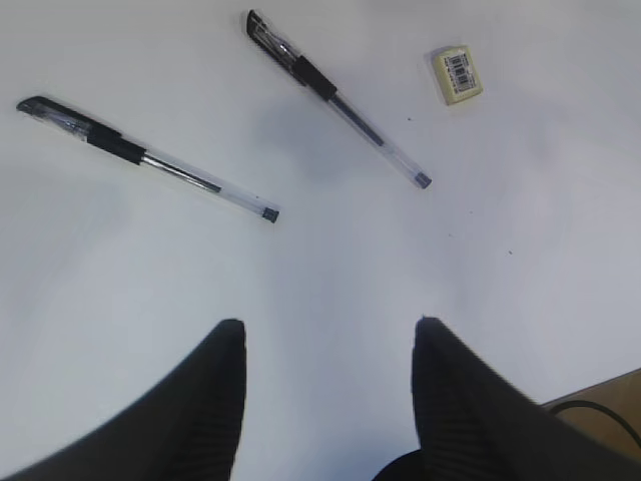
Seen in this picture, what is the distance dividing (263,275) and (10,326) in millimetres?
137

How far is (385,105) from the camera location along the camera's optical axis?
1.032 ft

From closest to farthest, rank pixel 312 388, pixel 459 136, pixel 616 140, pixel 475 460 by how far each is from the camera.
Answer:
pixel 475 460
pixel 312 388
pixel 459 136
pixel 616 140

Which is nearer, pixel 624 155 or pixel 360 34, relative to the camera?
pixel 360 34

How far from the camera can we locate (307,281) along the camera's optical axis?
30.1 cm

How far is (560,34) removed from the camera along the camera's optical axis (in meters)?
0.343

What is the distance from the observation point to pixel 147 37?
0.934 feet

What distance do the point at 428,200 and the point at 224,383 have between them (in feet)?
0.799

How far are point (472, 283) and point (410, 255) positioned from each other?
0.047m

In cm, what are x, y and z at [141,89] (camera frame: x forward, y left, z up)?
(28.3, 10.2, 7.7)

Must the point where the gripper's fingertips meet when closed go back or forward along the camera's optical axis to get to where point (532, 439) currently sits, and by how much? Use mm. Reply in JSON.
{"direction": "back", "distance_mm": 50}

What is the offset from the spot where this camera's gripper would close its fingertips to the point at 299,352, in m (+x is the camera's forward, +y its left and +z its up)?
(0.179, 0.015, -0.046)

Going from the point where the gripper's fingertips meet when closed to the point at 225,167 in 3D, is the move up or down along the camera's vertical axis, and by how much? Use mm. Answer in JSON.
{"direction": "up", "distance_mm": 65}

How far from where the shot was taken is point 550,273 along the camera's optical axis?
33.7cm

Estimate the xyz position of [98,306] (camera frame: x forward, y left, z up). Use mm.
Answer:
(276, 124, -46)

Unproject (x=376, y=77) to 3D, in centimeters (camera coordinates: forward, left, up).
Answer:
(31.4, -3.5, 9.3)

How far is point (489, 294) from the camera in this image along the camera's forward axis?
32.7 cm

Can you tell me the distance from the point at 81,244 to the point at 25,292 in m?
0.038

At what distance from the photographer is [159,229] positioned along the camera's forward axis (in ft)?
0.930

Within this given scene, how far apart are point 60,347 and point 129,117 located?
5.21 inches

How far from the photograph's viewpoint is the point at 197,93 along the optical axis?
0.290 metres

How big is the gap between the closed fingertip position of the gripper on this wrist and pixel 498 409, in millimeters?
49

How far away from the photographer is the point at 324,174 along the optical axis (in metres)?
0.305

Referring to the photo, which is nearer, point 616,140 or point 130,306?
point 130,306

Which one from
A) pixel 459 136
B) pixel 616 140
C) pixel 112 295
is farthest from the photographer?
pixel 616 140

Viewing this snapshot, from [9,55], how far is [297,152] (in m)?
0.165
